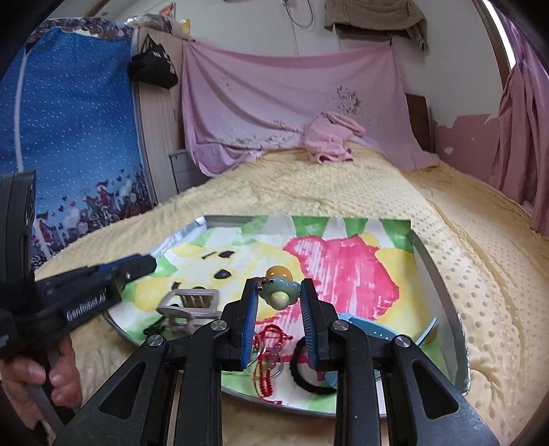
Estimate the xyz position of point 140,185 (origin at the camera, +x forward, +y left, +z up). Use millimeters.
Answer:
(1022, 785, 268)

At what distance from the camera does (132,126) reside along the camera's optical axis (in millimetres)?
903

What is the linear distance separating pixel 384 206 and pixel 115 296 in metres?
0.465

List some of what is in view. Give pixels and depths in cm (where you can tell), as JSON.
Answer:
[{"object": "yellow bead", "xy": [279, 272], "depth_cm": 13.0}, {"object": "cream bead", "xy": [278, 294], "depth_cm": 11.9}, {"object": "small grey rack", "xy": [192, 305]}, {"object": "black hair tie", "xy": [308, 377]}, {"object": "blue band", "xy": [371, 329]}, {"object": "red bead string", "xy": [266, 360]}]

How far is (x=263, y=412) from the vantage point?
10.5cm

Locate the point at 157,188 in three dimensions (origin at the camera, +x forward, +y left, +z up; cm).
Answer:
(123.1, 79.1, 29.0)

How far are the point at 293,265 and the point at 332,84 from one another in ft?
4.953

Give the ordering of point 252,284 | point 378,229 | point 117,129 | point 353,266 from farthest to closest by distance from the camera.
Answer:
point 117,129 > point 378,229 > point 353,266 > point 252,284

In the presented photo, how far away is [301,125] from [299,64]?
57.7 centimetres

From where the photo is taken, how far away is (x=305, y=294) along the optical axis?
0.103 m

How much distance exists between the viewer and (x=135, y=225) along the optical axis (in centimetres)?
39.3

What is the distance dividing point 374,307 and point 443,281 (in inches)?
3.08

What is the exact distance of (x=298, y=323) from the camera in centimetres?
18.1

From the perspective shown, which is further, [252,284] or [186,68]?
[186,68]

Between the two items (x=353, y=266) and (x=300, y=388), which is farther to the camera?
(x=353, y=266)

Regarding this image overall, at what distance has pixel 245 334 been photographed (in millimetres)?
77

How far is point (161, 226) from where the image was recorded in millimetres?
382

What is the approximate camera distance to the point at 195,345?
66mm
